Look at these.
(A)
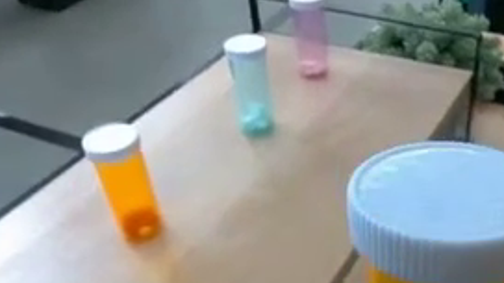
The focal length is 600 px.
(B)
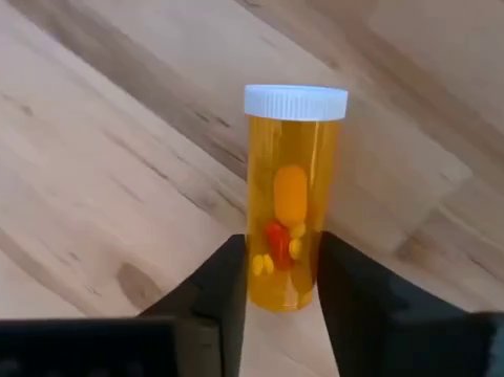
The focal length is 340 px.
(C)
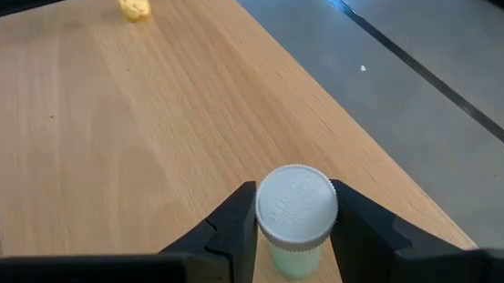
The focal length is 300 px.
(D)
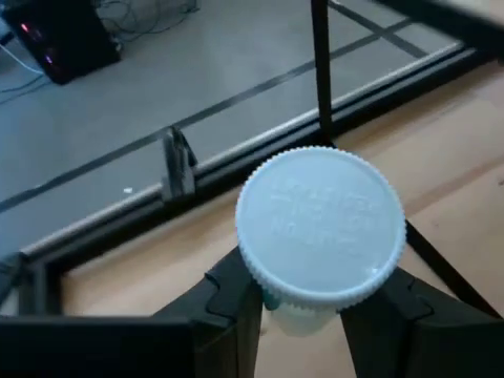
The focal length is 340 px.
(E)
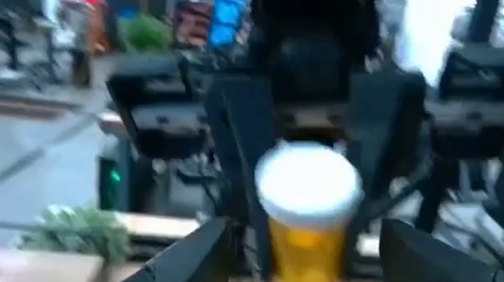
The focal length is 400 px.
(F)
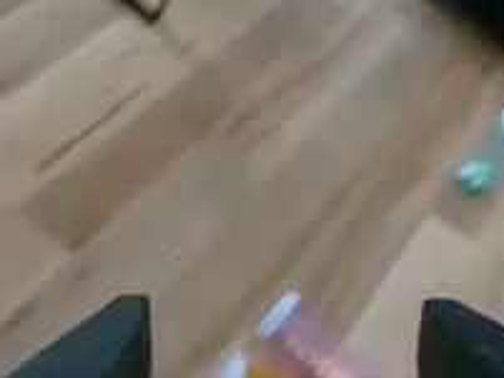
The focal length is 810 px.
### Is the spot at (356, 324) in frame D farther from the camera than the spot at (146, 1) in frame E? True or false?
false

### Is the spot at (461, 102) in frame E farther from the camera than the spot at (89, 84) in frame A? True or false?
false

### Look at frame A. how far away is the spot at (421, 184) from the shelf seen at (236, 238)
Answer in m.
0.26 meters

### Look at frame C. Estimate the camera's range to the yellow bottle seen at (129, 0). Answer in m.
0.23 meters

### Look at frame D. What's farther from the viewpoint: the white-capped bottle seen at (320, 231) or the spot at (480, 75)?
the spot at (480, 75)

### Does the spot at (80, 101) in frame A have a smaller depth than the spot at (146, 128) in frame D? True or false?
false

